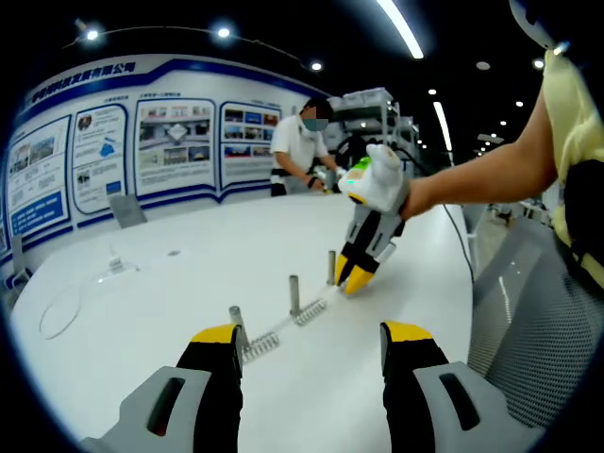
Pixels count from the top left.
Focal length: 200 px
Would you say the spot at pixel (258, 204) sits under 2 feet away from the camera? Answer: No
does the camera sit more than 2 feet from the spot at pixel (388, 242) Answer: No
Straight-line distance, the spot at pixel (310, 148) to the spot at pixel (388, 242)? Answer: Looks like 4.4 feet.
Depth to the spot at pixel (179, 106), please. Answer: It's 4.9 feet away.
